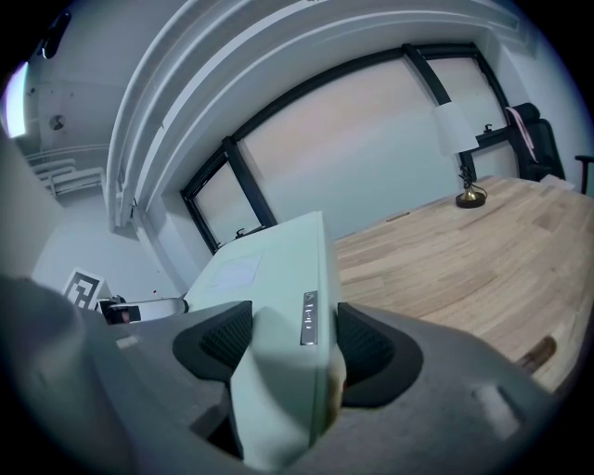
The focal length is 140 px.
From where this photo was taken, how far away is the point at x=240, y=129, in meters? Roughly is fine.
0.91

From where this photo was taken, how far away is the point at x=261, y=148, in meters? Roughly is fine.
0.97

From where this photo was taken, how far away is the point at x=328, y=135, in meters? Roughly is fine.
0.81

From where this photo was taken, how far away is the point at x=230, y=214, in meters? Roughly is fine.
1.27

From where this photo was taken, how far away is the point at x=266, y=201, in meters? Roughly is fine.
1.12

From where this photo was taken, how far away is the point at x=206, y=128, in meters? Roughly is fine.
0.71

